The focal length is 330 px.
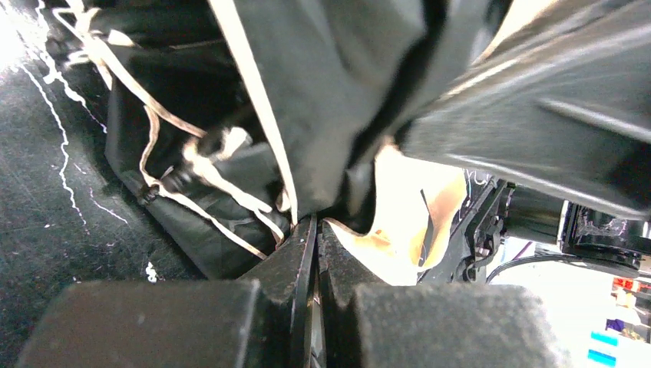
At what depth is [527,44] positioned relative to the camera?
84mm

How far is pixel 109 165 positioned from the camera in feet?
0.30

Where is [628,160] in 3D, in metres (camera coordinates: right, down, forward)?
(0.093, -0.008, 0.099)

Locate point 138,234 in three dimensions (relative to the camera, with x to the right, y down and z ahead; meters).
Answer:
(-0.055, 0.015, 0.100)

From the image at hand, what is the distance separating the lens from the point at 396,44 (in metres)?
0.08

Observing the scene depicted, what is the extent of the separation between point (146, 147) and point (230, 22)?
0.04 metres

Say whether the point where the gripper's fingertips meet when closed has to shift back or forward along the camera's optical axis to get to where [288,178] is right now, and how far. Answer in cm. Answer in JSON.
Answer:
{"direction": "back", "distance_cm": 4.4}

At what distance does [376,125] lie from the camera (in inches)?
3.89

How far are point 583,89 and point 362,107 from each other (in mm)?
56

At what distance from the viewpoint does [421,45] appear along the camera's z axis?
0.265ft

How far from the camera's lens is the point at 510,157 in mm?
96

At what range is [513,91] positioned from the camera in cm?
8.1

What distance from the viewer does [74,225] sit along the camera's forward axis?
0.09 meters

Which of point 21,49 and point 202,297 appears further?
point 21,49

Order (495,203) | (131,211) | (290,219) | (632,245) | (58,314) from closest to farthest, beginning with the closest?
(58,314)
(131,211)
(290,219)
(632,245)
(495,203)

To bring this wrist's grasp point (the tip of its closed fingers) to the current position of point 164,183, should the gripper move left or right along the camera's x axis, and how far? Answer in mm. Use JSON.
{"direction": "left", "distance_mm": 43}

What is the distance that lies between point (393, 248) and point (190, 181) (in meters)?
0.10

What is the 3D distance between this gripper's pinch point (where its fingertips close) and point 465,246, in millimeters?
240

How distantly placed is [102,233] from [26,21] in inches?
2.14

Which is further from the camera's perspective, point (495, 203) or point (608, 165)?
point (495, 203)

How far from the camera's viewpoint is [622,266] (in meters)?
0.30

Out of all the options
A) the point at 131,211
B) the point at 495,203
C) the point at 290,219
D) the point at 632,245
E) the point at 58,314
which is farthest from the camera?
the point at 495,203

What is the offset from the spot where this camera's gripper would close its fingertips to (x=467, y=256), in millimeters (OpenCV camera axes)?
(155, 54, 191)

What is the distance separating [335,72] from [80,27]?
64 mm

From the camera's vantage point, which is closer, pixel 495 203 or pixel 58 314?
pixel 58 314

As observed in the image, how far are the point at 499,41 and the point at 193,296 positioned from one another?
0.10 metres

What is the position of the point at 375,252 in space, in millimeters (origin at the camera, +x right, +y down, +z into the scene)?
(25, 30, 151)
